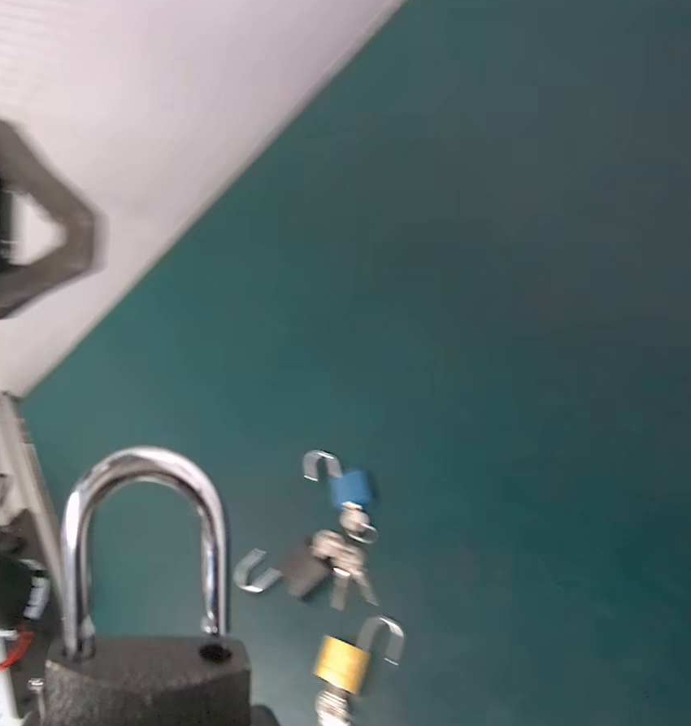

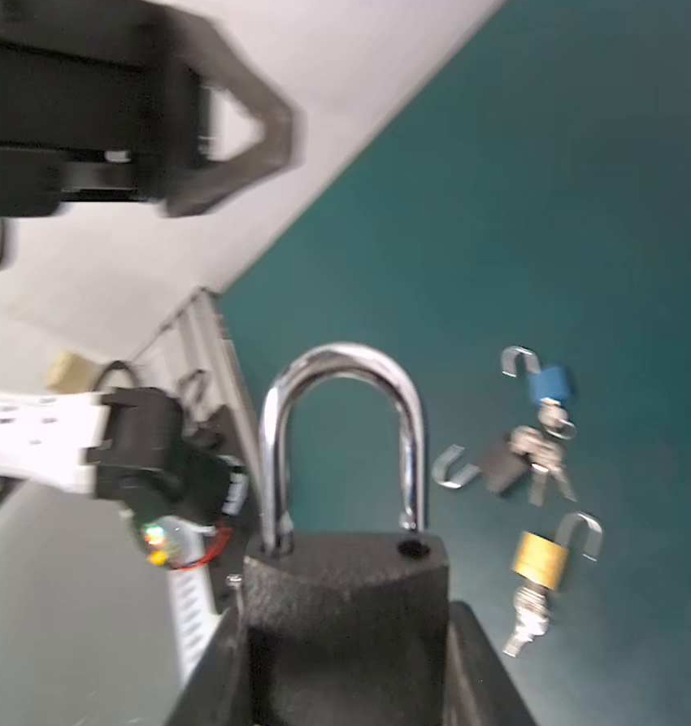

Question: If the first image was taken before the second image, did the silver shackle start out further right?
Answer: No.

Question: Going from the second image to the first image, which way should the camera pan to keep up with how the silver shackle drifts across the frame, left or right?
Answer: Left.

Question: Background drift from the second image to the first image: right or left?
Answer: Left.

